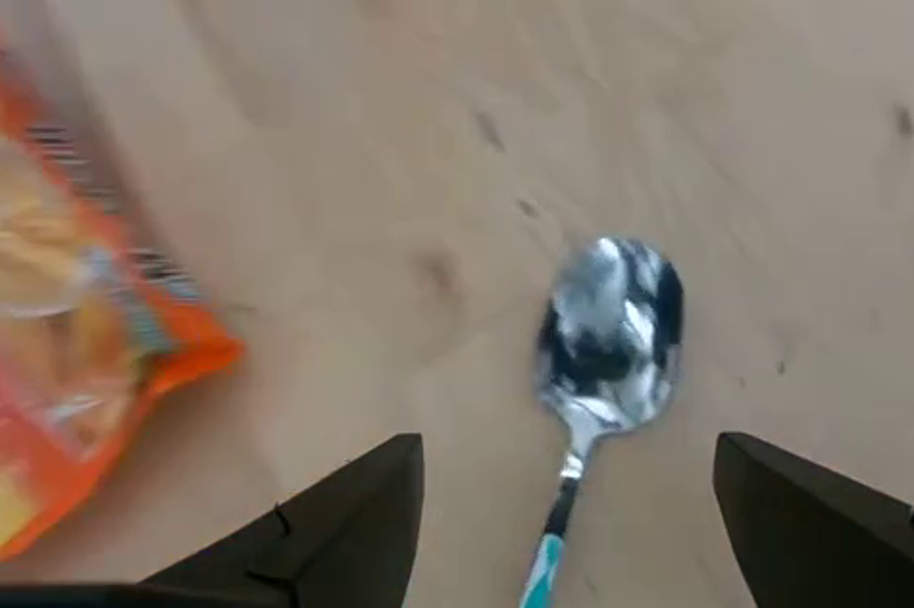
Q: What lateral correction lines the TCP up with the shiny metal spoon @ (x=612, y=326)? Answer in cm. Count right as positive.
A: 1.7
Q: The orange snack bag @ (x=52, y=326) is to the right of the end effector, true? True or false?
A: false
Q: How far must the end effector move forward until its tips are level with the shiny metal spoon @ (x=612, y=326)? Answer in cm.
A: 6.2
